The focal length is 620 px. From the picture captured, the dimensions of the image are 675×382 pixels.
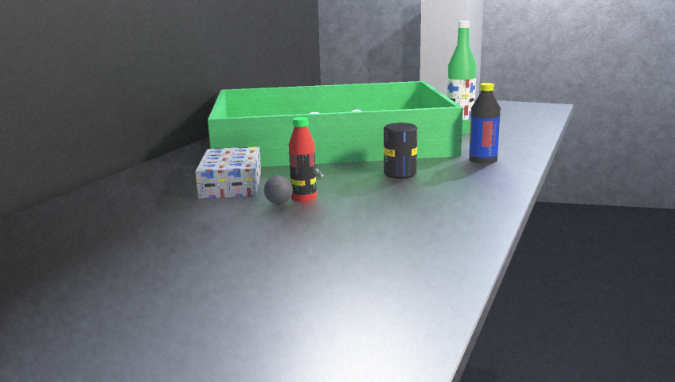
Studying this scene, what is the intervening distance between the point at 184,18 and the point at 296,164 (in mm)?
669

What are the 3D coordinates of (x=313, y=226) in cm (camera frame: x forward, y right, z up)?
(112.0, -4.4, -6.4)

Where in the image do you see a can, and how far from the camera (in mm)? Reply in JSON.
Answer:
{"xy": [400, 150], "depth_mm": 1342}

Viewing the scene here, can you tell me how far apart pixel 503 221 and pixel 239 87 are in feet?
3.499

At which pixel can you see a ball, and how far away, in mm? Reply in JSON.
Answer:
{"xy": [278, 189], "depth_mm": 1200}

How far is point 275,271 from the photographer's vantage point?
0.952m

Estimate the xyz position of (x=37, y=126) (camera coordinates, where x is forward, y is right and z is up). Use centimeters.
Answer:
(126.3, -60.9, 13.2)

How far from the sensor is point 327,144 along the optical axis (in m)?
1.477

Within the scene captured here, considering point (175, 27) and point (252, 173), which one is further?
point (175, 27)

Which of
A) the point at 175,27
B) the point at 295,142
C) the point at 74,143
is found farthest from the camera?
the point at 175,27

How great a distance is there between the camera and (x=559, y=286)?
109.11 inches

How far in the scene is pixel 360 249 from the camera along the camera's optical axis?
102.0cm

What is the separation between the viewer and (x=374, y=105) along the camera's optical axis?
1.854m

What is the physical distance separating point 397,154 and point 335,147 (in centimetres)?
19.3

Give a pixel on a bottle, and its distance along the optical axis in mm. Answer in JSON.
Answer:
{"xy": [485, 126], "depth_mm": 1427}

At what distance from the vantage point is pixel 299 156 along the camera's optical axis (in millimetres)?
1211

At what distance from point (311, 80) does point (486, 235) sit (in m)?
1.434

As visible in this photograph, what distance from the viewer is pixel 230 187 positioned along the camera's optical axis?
127.1 cm

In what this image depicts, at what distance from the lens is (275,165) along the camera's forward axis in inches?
58.31

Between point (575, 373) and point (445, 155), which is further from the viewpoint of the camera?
point (575, 373)
